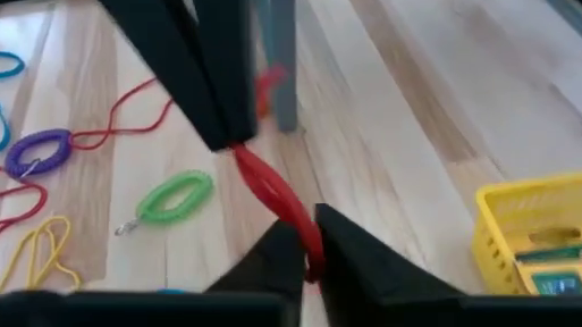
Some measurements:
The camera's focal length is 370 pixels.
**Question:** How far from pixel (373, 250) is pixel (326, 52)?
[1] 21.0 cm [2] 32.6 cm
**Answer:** 2

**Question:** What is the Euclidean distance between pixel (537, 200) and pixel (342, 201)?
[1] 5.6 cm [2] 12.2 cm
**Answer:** 2

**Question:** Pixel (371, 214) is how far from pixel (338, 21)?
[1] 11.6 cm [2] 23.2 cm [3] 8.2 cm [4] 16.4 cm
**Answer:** 2

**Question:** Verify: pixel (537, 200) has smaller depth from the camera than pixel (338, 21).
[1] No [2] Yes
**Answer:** 2

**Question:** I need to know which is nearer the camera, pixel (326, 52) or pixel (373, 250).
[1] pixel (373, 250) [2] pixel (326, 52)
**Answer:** 1

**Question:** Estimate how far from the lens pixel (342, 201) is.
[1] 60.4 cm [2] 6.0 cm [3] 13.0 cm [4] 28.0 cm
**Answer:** 4

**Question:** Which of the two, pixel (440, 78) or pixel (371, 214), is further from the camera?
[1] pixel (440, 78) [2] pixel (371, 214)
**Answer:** 1

